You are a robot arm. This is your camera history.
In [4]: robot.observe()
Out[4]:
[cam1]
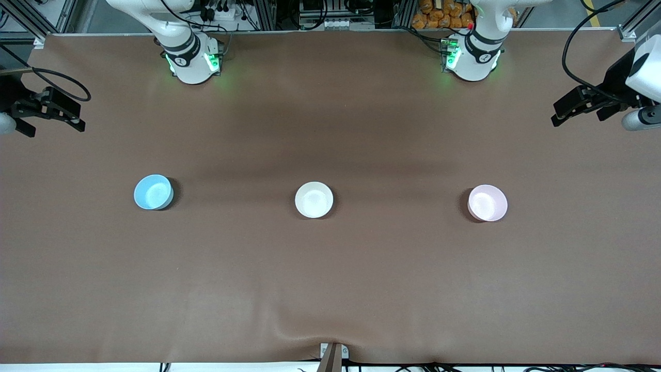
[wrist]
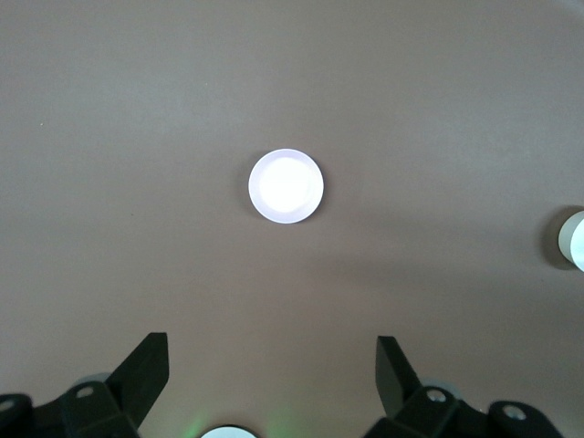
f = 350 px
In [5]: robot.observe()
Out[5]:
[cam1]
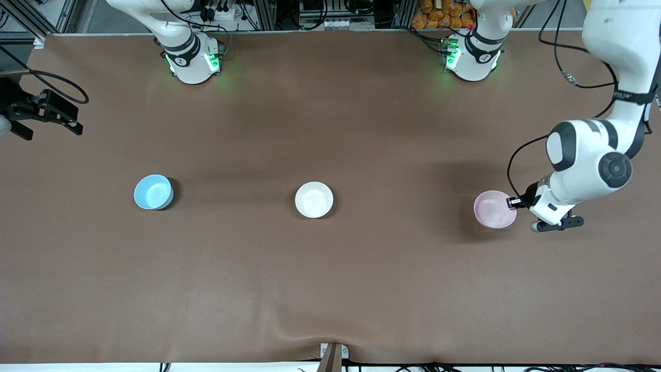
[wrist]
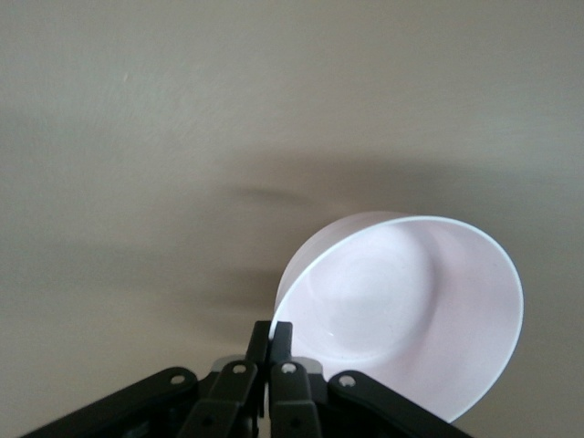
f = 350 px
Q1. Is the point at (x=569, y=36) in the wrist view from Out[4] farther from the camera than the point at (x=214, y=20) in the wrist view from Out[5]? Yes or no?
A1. Yes

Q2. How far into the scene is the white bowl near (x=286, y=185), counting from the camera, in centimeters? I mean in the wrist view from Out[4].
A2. 60.8 centimeters

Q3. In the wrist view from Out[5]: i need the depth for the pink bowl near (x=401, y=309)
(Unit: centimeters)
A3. 20.5 centimeters

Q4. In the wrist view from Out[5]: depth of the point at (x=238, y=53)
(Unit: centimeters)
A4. 21.9 centimeters

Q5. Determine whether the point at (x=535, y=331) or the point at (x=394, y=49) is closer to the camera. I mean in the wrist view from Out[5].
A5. The point at (x=394, y=49)

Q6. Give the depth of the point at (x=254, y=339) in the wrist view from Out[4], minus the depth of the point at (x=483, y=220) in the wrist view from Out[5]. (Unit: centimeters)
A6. 40.5 centimeters

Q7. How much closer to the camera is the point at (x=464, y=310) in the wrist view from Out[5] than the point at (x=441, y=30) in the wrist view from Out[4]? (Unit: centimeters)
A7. 38.2 centimeters

